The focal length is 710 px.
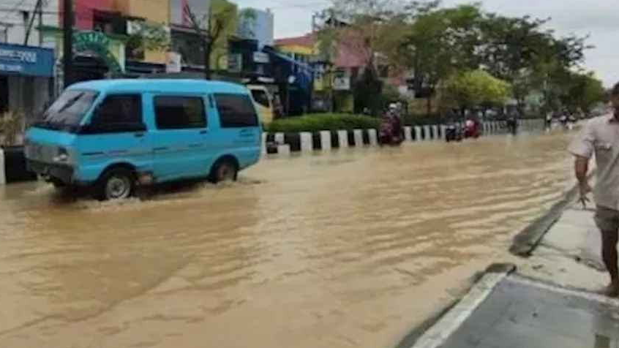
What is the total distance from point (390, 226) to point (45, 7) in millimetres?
27479

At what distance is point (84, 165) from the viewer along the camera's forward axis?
9516 millimetres

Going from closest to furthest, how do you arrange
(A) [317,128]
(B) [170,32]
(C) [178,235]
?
(C) [178,235]
(A) [317,128]
(B) [170,32]

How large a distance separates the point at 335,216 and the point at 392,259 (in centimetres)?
252

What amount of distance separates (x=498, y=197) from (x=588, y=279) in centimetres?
557

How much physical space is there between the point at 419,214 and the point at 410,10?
28819 mm

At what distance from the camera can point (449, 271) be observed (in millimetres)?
6195

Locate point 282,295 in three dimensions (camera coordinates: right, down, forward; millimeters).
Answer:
(-201, 899, 5332)

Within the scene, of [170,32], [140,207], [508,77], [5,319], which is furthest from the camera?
[508,77]

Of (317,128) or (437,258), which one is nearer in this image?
(437,258)

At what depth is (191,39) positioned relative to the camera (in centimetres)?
3604

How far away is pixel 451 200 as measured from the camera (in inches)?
421

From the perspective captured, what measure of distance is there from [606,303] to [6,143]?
12272 mm

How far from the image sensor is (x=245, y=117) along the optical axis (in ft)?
39.8

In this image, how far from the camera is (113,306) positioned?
16.7ft

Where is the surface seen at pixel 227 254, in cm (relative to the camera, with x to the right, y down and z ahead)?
(-79, 77, 686)

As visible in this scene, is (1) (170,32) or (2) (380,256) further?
(1) (170,32)

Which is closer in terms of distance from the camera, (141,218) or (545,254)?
(545,254)

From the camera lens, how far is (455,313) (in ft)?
14.5

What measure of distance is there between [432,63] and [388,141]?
1417 cm

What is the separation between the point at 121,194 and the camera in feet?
33.4

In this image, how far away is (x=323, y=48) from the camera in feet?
132

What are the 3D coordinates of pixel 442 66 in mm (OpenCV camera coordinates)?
(7036, -5712, 38340)
